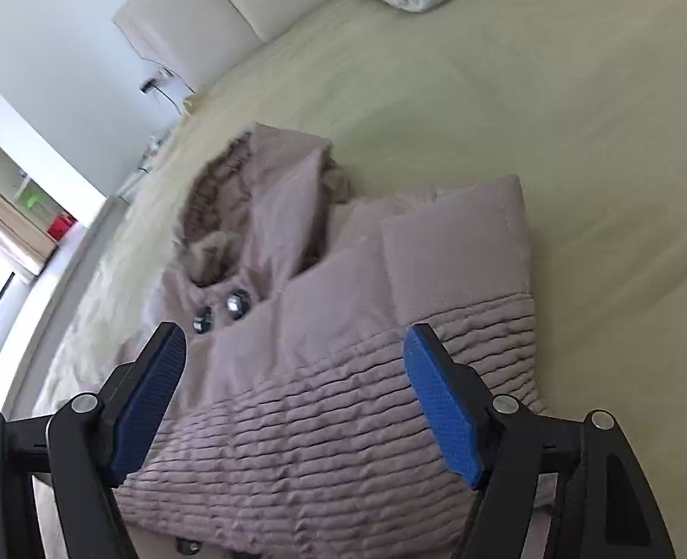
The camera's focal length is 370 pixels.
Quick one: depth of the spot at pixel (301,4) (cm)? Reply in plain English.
It's roughly 119.8 cm from the lens.
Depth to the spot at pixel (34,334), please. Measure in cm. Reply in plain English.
103.6 cm from the camera.
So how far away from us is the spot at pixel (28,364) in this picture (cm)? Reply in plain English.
I'd estimate 97.3 cm.
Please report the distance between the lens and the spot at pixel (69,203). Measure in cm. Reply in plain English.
Maybe 163.0 cm.
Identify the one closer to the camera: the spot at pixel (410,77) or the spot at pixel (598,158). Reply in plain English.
Closer: the spot at pixel (598,158)
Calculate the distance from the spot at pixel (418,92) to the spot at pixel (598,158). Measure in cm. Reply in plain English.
Around 27.6 cm, point to point.
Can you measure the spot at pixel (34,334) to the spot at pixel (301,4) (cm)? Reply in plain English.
I'd say 168.2 cm.
